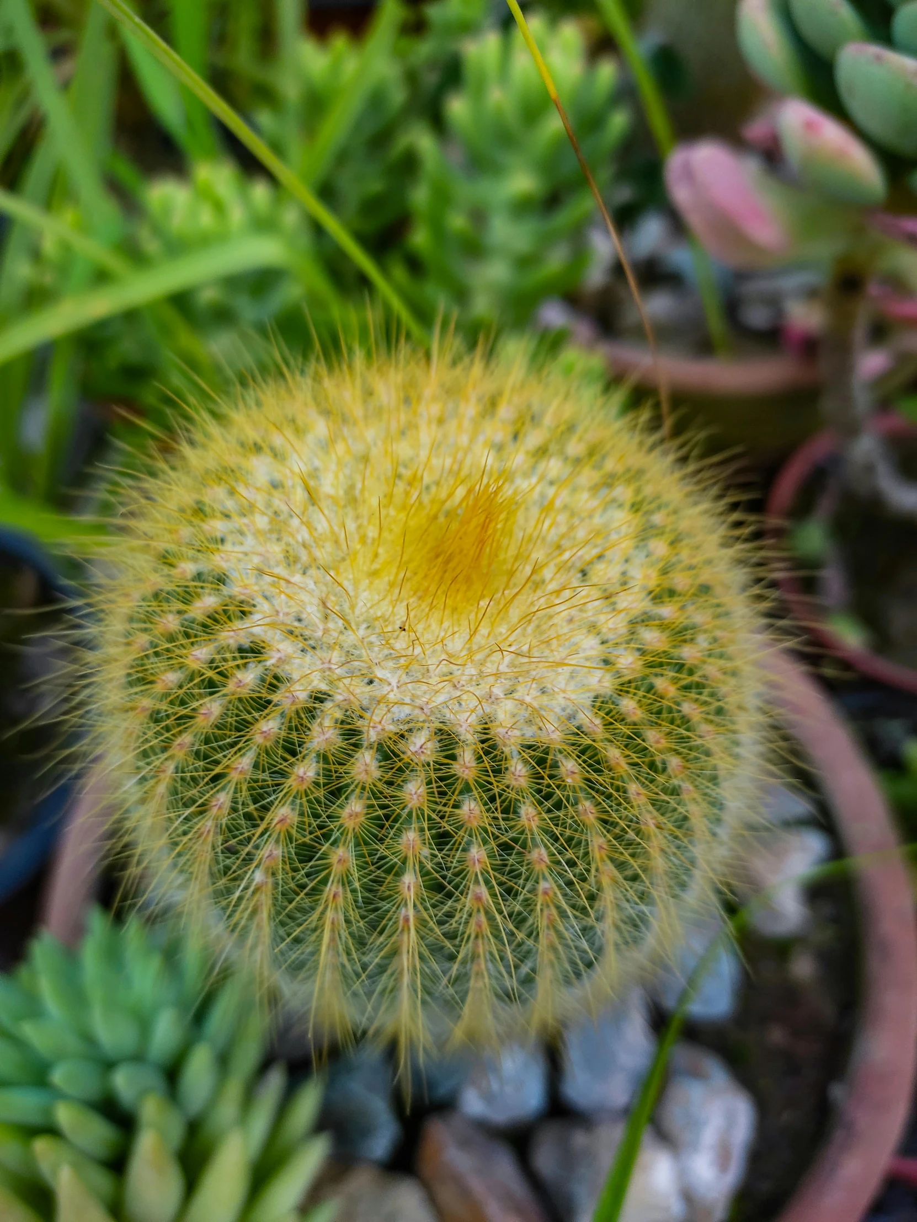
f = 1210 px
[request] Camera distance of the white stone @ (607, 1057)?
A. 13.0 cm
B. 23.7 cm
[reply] B. 23.7 cm
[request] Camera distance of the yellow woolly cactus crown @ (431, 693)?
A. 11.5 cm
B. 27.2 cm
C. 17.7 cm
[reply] C. 17.7 cm
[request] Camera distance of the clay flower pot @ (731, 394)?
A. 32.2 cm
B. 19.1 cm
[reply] A. 32.2 cm
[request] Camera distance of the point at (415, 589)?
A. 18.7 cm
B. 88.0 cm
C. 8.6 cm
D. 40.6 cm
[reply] A. 18.7 cm
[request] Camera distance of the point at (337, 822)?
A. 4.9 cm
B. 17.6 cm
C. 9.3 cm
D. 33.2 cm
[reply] B. 17.6 cm
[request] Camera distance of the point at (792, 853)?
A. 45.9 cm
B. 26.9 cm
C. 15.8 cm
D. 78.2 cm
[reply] B. 26.9 cm
